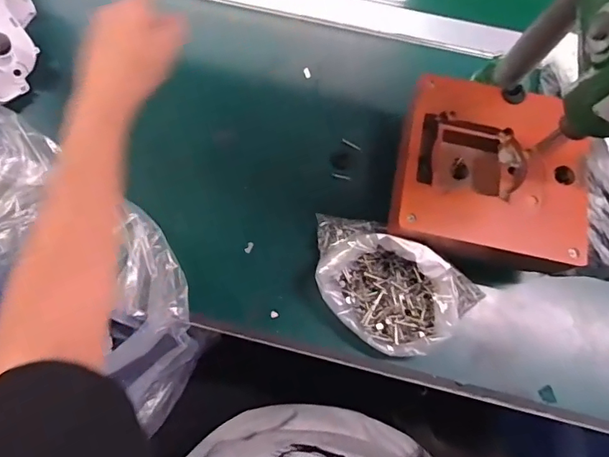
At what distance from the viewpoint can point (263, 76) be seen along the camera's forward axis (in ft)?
1.66

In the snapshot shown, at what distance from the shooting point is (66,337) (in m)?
0.36

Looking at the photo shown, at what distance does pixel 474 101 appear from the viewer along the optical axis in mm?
442

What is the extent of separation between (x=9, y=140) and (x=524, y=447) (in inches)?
24.02

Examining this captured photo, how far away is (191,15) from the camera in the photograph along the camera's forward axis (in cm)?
52.2

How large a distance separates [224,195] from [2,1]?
30.3 centimetres

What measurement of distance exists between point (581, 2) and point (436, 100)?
125 mm

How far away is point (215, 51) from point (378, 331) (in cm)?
33.4

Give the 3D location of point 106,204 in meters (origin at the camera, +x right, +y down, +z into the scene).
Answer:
(-0.153, -0.018, 0.357)

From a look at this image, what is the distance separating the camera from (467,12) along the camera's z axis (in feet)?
3.13

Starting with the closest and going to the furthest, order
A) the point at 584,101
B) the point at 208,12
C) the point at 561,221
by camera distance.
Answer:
the point at 584,101
the point at 561,221
the point at 208,12

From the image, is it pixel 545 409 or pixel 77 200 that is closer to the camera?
pixel 77 200

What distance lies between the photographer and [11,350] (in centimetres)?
32.4

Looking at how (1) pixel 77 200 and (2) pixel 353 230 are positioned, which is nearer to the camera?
(1) pixel 77 200

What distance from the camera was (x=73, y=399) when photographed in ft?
0.97

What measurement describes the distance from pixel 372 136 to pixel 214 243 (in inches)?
7.53

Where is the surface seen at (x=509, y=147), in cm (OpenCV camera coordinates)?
(17.8, -7.2, 44.1)

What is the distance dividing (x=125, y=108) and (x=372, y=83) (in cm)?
27.1

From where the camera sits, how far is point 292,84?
0.51 meters

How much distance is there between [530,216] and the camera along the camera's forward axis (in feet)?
1.37

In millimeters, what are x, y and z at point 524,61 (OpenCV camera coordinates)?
(188, -145, 430)

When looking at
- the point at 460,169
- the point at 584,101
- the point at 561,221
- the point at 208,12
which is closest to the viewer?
the point at 584,101
